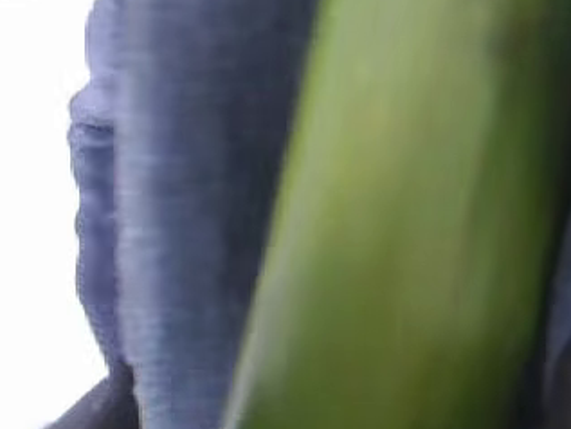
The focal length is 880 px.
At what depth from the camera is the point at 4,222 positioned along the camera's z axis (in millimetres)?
672

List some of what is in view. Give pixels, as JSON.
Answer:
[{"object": "cucumber", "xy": [398, 294]}]

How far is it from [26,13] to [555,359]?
58.8 centimetres

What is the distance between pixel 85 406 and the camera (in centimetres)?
10.5

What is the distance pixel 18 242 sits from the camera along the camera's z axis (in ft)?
2.240

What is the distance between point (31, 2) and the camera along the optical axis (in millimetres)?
639

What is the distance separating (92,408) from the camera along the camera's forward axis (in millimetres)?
104

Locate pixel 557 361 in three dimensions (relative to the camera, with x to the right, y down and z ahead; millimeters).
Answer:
(36, 20, 115)

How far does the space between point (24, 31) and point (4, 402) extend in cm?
28.7

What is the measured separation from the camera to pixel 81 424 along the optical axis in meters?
0.100

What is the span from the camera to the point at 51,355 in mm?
724

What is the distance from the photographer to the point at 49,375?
0.729 metres

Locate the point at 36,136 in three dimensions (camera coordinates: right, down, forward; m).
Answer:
(-0.182, -0.057, 0.668)
